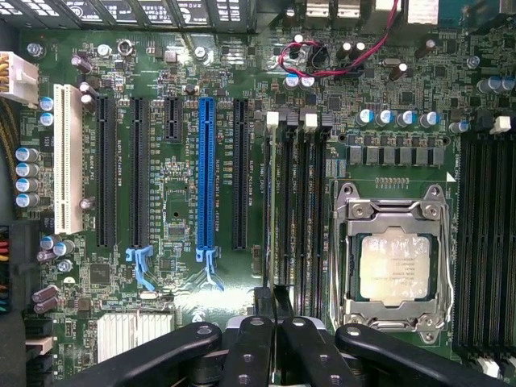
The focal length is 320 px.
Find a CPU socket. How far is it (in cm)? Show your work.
Pixel: (393, 258)
Edge pixels: (390, 330), (393, 199)
Span in pixels = sqrt((393 - 390)^2 + (330 - 199)^2) = 131 px
True span ≈ 8.3 cm
Distance from the camera = focal length * true span / span in pixels = 320 * 8.3 / 131 = 20.3 cm
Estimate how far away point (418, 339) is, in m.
0.203
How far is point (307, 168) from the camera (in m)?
0.196
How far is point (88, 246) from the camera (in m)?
0.196
